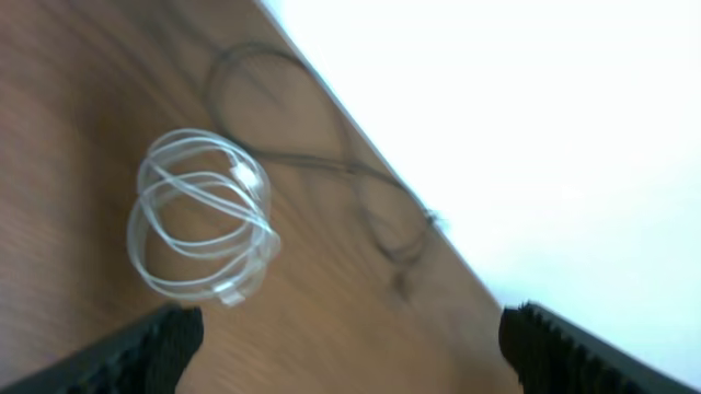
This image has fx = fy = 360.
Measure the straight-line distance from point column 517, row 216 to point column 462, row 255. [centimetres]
18.2 cm.
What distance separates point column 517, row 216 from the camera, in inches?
18.9 in.
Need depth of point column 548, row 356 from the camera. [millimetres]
80 mm.
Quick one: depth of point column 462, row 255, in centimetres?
64.2 cm.
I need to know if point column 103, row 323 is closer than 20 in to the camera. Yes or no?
Yes.
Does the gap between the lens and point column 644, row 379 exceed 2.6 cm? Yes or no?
Yes.
